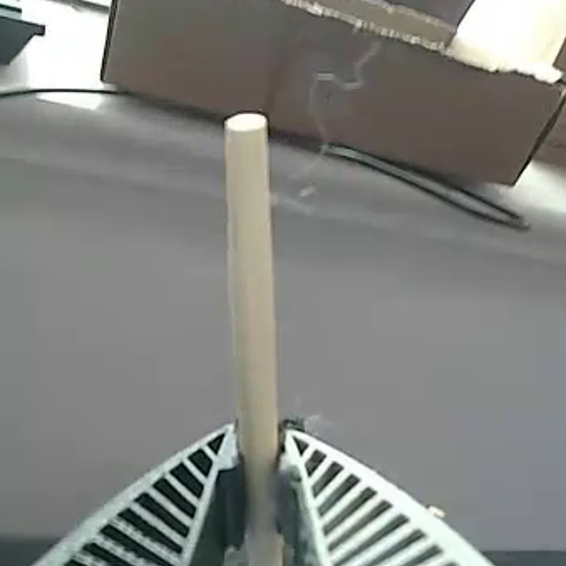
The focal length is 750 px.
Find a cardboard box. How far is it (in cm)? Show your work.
Pixel: (355, 71)
Edge pixels: (115, 3), (548, 128)
Span in the image = √((548 − 115)² + (128 − 3)²) = 451 px
True span ≈ 18.1 cm
Depth = focal length × true span / span in the image = 750 × 18.1 / 451 = 30.1 cm
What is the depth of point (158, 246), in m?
0.348
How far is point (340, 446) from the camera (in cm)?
44.4
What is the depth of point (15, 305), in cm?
35.2
